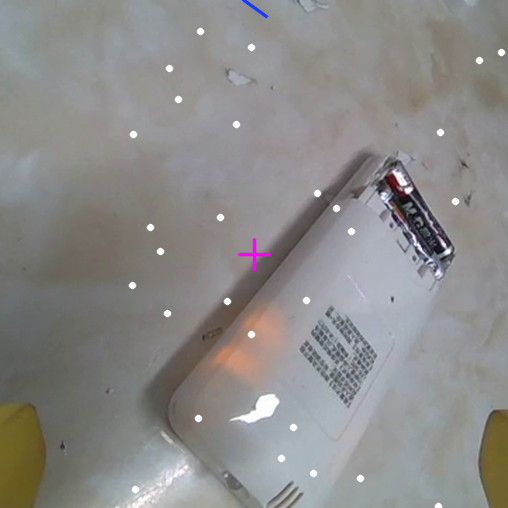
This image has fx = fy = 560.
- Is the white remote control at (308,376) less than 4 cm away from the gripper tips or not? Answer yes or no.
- no
